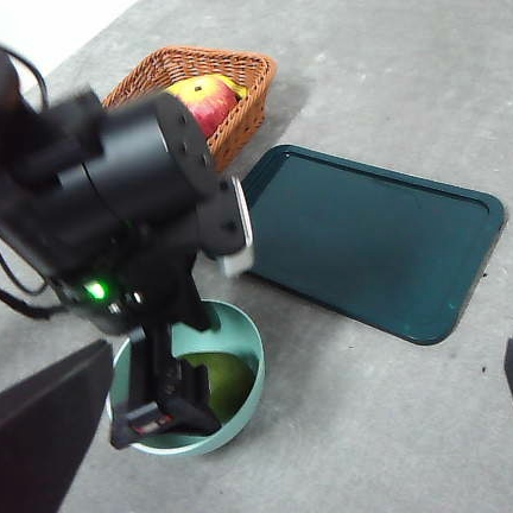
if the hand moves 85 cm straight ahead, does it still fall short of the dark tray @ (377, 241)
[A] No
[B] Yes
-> [A]
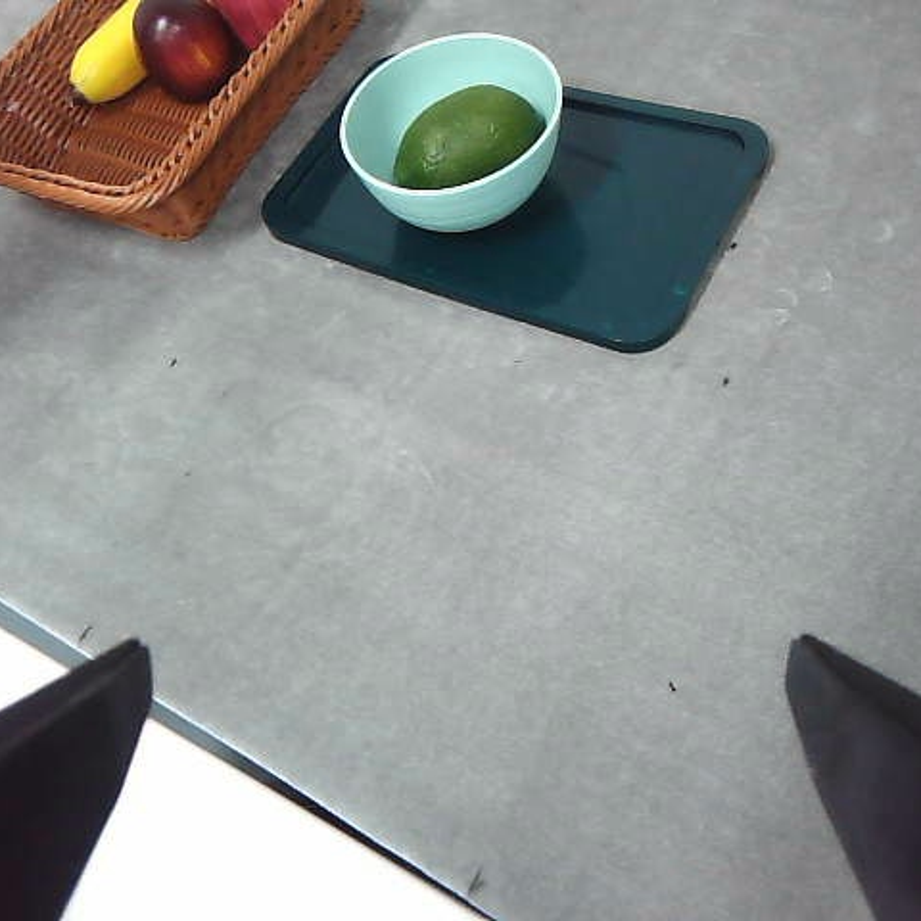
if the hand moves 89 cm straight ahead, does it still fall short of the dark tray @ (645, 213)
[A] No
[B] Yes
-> [A]
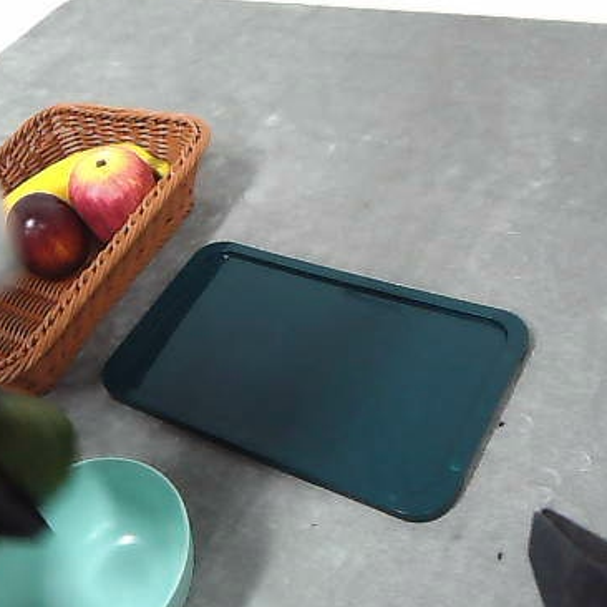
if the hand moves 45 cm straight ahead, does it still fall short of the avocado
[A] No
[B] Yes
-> [A]
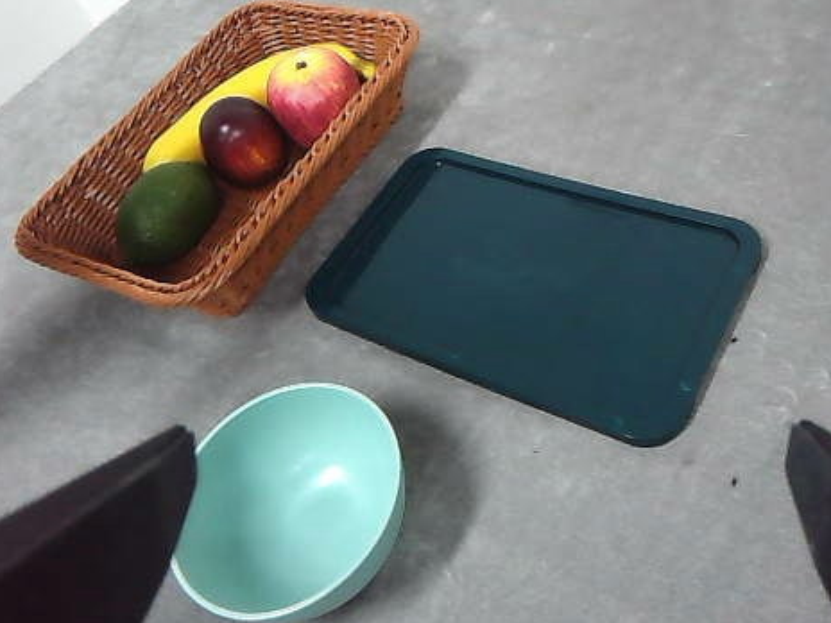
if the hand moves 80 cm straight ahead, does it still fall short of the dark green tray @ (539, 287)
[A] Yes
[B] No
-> [B]
